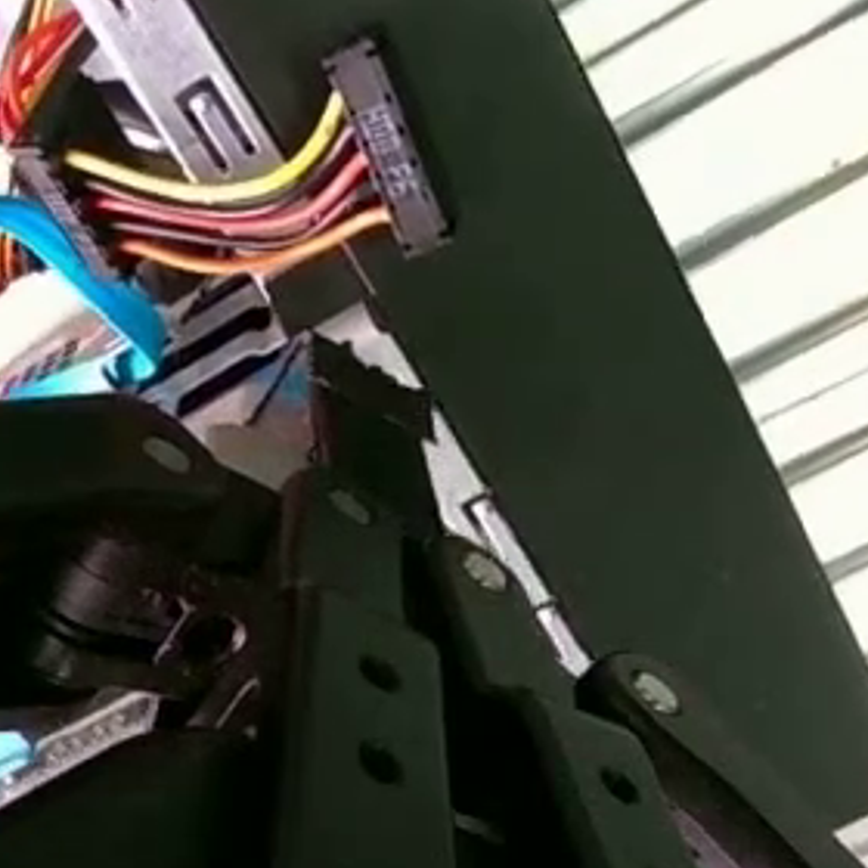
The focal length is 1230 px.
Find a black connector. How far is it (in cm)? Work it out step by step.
Location: (385, 137)
Endpoints: (347, 48), (432, 250)
Size in pixels = √((432 − 347)² + (250 − 48)²) = 219 px
True size ≈ 2.5 cm
Distance from the camera = focal length × true size / size in pixels = 1230 × 2.5 / 219 = 14.0 cm
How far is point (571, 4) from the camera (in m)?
0.31
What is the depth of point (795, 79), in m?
0.32
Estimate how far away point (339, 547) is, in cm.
11.2
